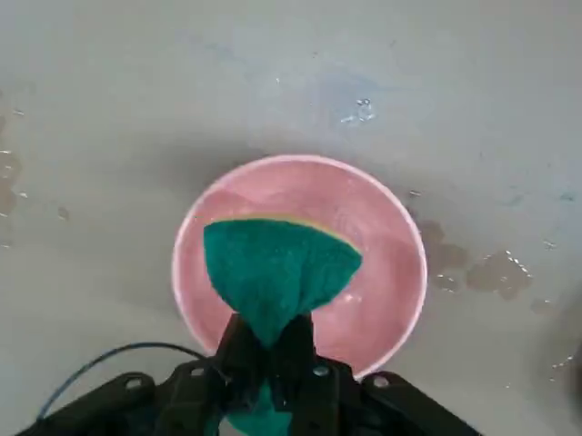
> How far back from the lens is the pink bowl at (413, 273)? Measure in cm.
Roughly 19.5 centimeters from the viewpoint.
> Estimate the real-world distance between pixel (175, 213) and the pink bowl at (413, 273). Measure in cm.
Around 15.6 centimeters.
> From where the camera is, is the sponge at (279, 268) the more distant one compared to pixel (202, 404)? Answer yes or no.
Yes
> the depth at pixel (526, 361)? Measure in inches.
About 10.0 inches from the camera.
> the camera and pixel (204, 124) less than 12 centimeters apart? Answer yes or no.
No
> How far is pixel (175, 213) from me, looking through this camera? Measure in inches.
Somewhere near 9.4 inches.
